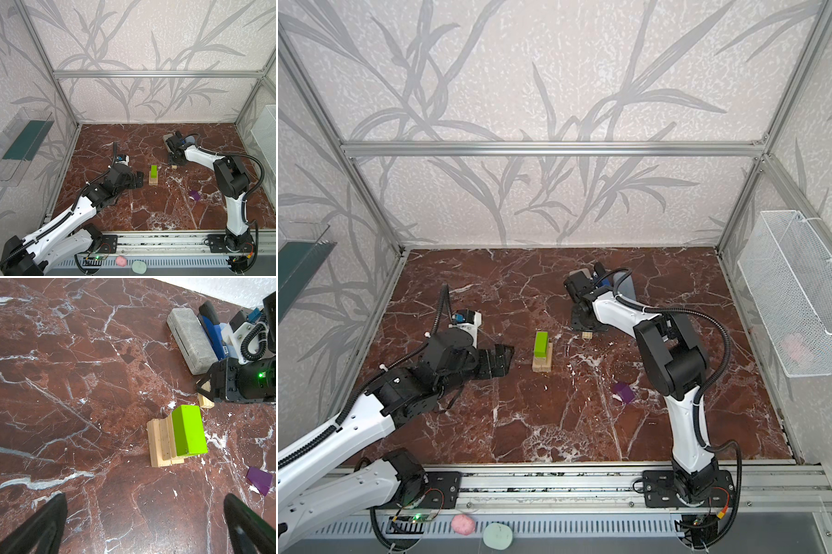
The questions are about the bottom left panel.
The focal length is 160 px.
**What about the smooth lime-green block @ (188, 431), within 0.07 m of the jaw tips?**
no

